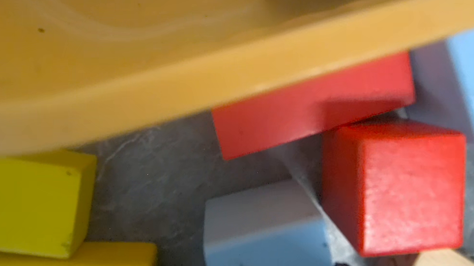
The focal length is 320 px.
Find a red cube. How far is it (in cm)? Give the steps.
Location: (365, 91)
Edges: (217, 135), (412, 76)
Apparent size = √((412 - 217)² + (135 - 76)²) = 204 px
Physical size ≈ 5.8 cm
Depth = focal length × physical size / apparent size = 320 × 5.8 / 204 = 9.1 cm
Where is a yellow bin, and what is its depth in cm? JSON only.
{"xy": [29, 3], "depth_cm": 9.1}
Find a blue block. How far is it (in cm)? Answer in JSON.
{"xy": [268, 254], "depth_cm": 7.8}
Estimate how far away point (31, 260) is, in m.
0.09
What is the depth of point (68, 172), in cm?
8.7
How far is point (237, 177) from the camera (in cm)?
10.6
